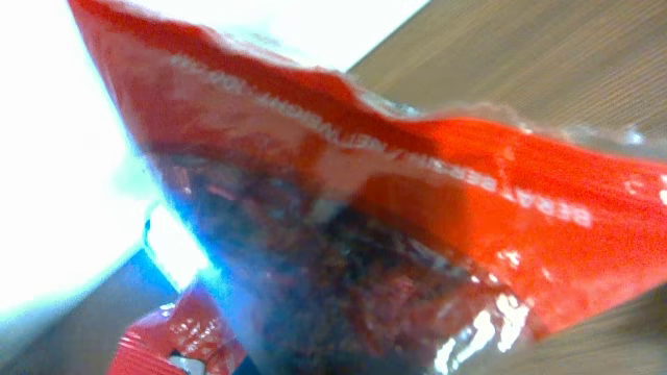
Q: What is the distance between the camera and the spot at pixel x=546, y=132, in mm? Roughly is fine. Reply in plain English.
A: In camera coordinates, the spot at pixel x=546, y=132 has a depth of 211mm.
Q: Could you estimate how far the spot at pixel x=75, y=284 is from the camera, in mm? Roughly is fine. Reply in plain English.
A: The spot at pixel x=75, y=284 is at a depth of 491mm.
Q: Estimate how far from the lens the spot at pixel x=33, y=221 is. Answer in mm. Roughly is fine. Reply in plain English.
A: From where the picture was taken, the spot at pixel x=33, y=221 is about 302mm away.
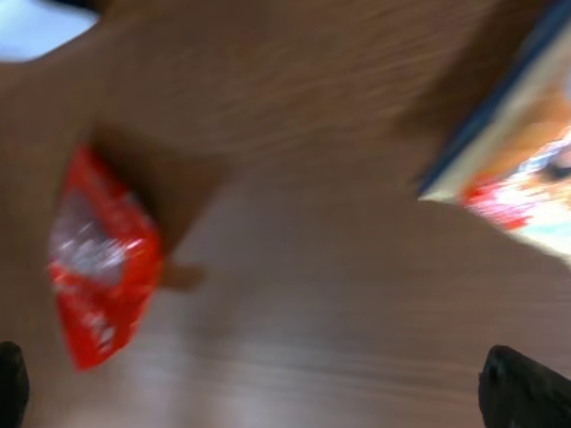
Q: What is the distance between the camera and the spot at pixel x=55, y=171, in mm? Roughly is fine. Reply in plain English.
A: In camera coordinates, the spot at pixel x=55, y=171 has a depth of 380mm.
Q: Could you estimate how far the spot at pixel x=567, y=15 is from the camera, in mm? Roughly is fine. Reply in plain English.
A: The spot at pixel x=567, y=15 is at a depth of 173mm.
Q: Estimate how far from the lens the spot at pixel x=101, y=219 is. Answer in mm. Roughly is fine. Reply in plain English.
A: From where the picture was taken, the spot at pixel x=101, y=219 is about 322mm away.
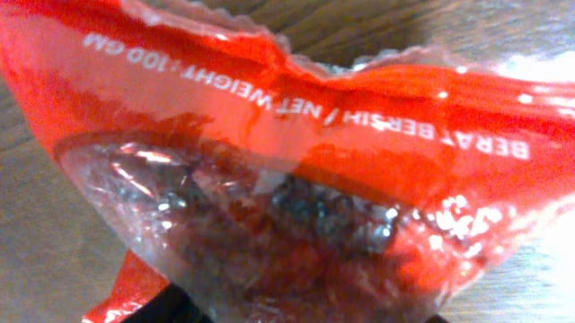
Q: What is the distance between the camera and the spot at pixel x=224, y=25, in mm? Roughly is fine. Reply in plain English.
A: In camera coordinates, the spot at pixel x=224, y=25 has a depth of 80mm.
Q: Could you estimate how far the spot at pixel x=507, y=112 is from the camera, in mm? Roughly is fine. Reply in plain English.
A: The spot at pixel x=507, y=112 is at a depth of 65mm.
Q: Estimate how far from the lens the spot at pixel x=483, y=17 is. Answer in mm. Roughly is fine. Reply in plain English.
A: From where the picture was taken, the spot at pixel x=483, y=17 is about 66mm away.
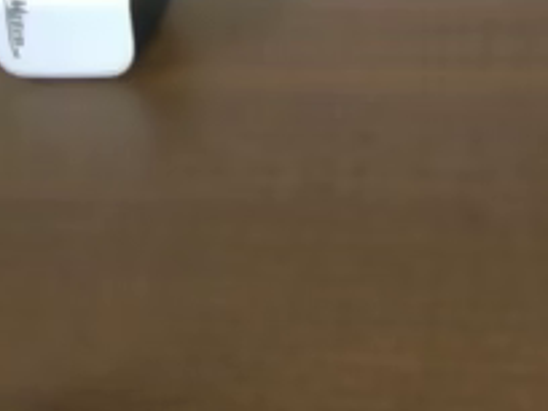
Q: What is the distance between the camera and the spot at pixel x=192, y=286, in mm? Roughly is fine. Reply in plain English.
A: In camera coordinates, the spot at pixel x=192, y=286 has a depth of 383mm.
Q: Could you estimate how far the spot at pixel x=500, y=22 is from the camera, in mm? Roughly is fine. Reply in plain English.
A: The spot at pixel x=500, y=22 is at a depth of 549mm.
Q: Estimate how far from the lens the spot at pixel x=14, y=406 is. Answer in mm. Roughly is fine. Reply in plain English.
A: From where the picture was taken, the spot at pixel x=14, y=406 is about 342mm away.
